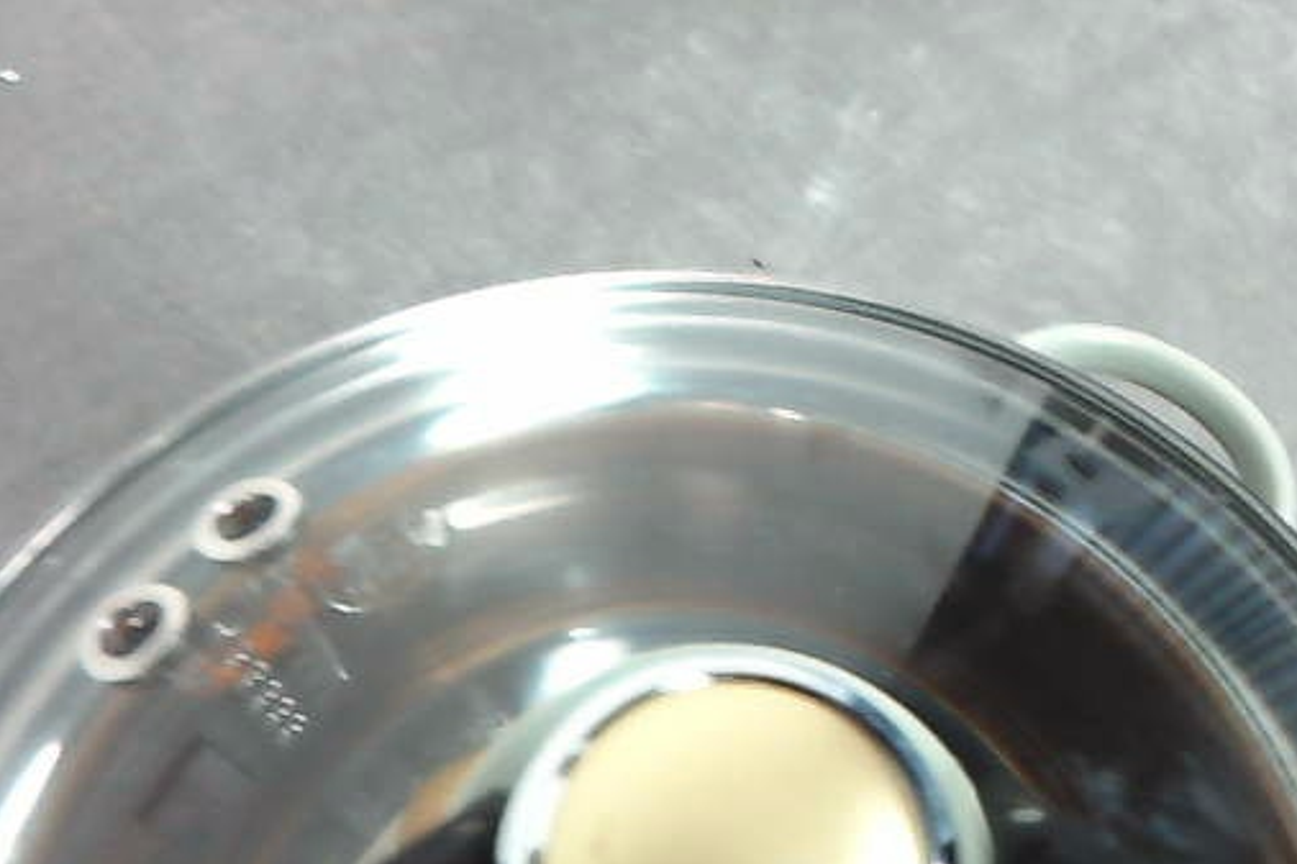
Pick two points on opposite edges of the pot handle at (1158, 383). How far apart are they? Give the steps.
Real size: about 5.4 cm
Endpoints: (1069, 323), (1293, 474)
Size in pixels = sqrt((1293 - 1069)^2 + (474 - 323)^2) = 270 px
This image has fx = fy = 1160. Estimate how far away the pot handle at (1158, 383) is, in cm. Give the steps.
Depth = focal length * real size / size in pixels = 1160 * 5.4 / 270 = 23.2 cm
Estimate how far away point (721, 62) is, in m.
0.452
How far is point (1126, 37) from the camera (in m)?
0.472
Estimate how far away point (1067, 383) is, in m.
0.220
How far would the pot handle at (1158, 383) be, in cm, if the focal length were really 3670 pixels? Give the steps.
Depth = focal length * real size / size in pixels = 3670 * 5.4 / 270 = 73.4 cm
